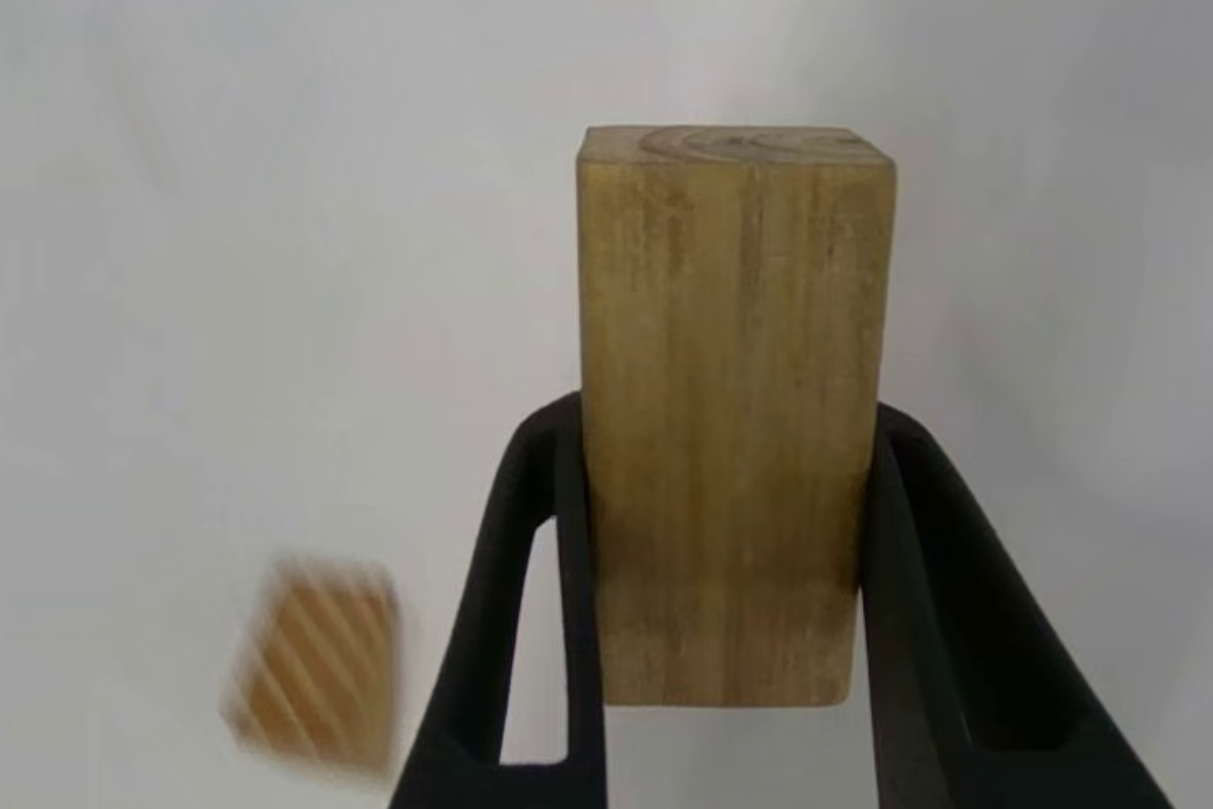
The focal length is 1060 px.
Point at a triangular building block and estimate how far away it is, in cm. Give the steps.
Pixel: (317, 665)
Opposite edges: (242, 645), (402, 681)
Size in pixels = sqrt((402 - 242)**2 + (681 - 645)**2) = 164 px
Actual size ~ 3.6 cm
Distance from the camera = focal length * actual size / size in pixels = 1060 * 3.6 / 164 = 23.3 cm
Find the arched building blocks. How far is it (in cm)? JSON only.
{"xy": [734, 415], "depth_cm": 10.6}
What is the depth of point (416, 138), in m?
0.188
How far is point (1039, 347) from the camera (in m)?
0.183
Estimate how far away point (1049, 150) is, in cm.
17.2
